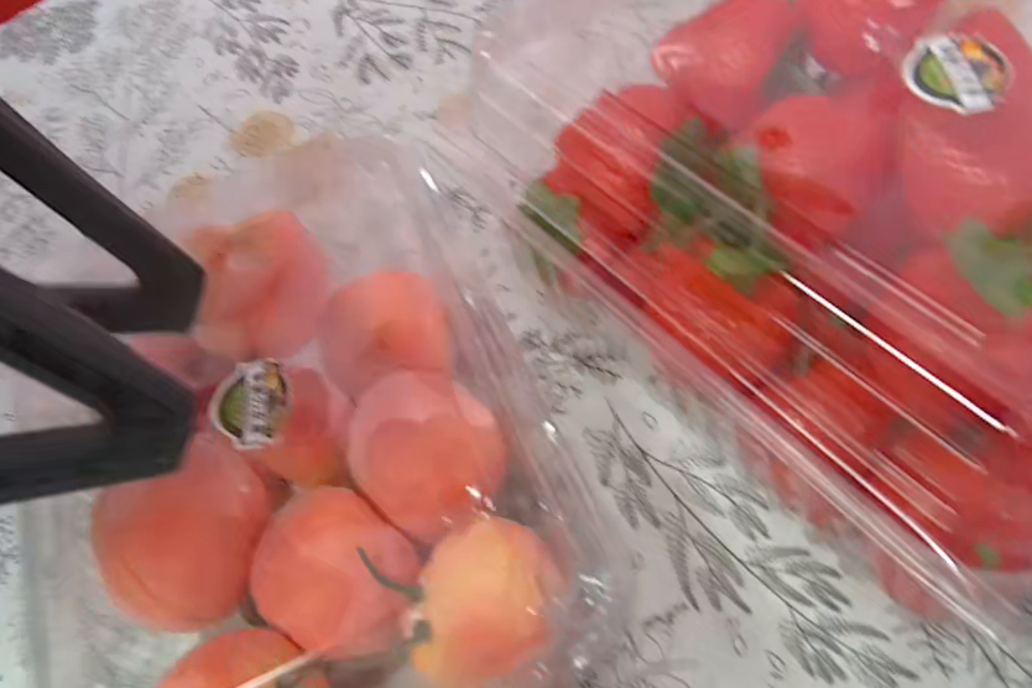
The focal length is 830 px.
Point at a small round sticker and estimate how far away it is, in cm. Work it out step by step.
Pixel: (960, 72)
Opposite edges: (908, 55), (1008, 87)
Span in the image = √((1008 - 908)² + (87 - 55)²) = 105 px
True span ≈ 2.2 cm
Distance = focal length × true span / span in the image = 830 × 2.2 / 105 = 17.4 cm
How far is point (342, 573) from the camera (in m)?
0.204
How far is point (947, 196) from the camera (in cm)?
20.2
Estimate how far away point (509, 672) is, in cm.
19.3
